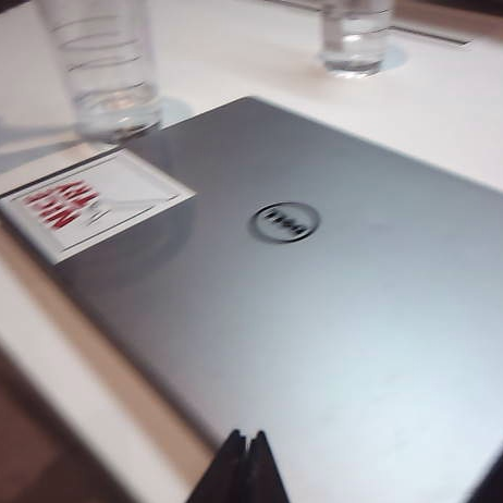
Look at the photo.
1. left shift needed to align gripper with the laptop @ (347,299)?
no
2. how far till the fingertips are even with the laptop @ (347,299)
13.4 cm
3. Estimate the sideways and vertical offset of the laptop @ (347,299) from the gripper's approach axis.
3.1 cm right and 6.1 cm down
